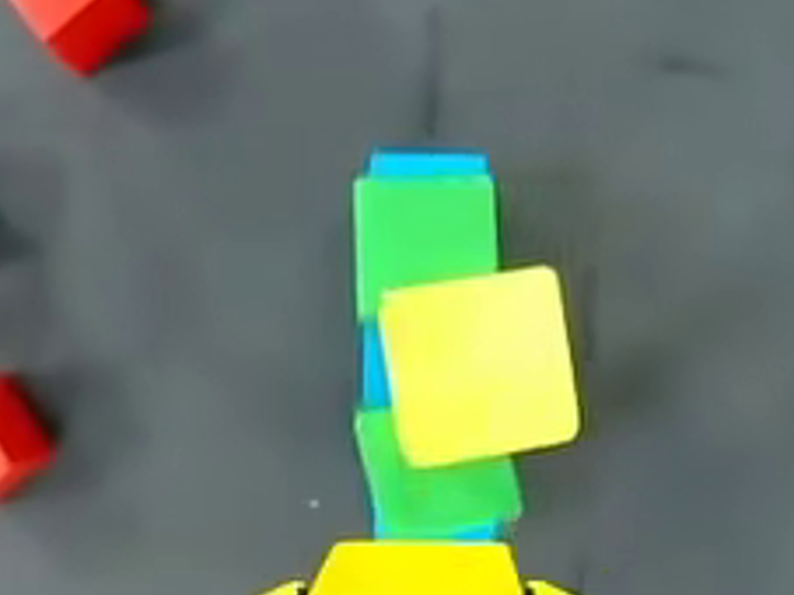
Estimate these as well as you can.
estimated width of the yellow cube at column 477, row 351: 31mm
